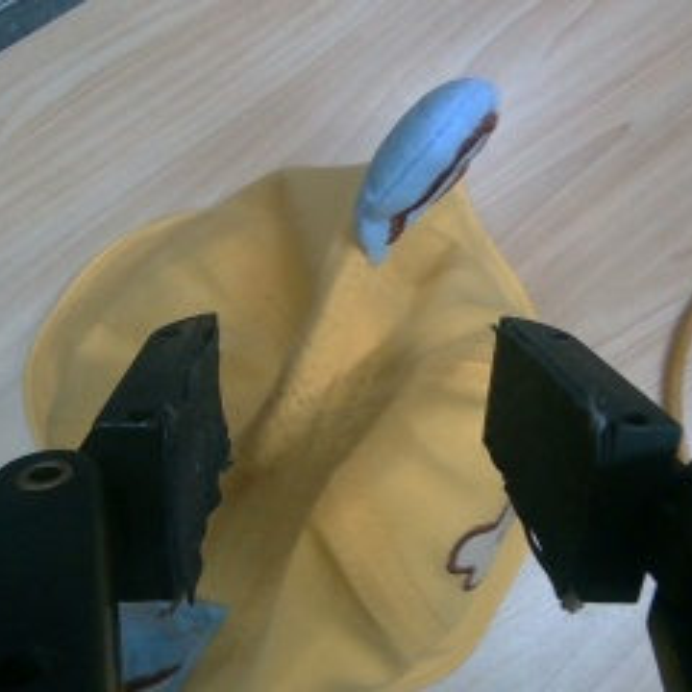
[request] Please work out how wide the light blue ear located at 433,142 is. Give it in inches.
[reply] around 0.6 in
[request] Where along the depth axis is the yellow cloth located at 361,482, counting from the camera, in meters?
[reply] around 0.147 m
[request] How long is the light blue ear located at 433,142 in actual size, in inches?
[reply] around 1.4 in
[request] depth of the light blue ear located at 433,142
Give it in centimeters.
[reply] around 11.3 cm
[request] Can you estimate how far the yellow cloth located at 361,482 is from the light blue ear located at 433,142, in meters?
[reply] around 0.077 m
